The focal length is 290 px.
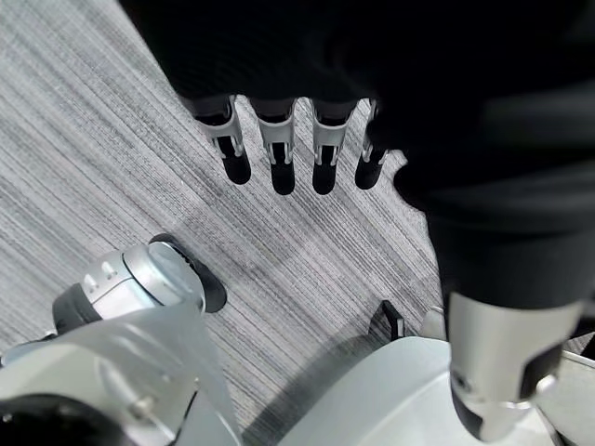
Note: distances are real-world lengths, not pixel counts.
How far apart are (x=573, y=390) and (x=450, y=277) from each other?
1.019ft

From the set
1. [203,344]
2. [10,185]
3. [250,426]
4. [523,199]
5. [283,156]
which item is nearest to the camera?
[523,199]

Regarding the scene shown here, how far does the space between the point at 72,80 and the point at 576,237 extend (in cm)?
64.6

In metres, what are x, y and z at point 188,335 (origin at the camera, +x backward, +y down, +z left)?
(-0.184, 0.061, 0.073)

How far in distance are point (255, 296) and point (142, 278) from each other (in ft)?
1.125

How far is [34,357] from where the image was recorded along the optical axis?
9.4 cm

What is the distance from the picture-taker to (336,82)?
66mm

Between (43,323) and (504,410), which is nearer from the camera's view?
(504,410)

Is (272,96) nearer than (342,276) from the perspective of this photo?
Yes

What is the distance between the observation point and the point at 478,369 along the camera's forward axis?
0.077 metres

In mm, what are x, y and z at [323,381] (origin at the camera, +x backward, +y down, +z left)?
(-612, 298, -40)

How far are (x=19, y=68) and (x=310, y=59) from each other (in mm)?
638

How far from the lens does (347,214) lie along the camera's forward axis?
58.3 cm

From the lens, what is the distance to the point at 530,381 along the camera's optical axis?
0.072 metres

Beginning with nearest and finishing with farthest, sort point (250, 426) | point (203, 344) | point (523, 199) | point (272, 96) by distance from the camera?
point (523, 199) < point (272, 96) < point (203, 344) < point (250, 426)

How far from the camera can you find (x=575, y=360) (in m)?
0.253

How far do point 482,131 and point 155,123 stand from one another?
56.3cm

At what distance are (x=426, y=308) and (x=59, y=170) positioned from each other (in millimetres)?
741

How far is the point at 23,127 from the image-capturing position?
46.0 cm

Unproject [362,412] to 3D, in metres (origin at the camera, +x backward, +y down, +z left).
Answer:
(-0.266, 0.157, -0.053)

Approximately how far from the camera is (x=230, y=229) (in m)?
0.544

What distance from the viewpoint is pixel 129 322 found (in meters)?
0.148

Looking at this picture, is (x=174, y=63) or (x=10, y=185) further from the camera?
(x=10, y=185)
